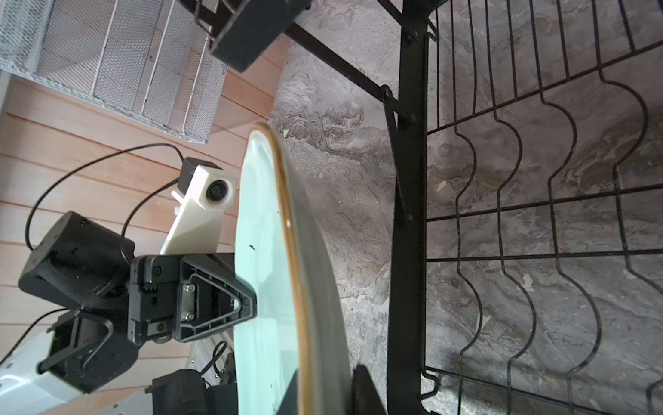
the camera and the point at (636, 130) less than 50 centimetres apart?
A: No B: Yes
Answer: B: Yes
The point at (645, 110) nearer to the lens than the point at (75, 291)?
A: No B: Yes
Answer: B: Yes
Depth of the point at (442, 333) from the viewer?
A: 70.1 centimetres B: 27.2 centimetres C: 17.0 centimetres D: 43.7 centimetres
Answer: B: 27.2 centimetres
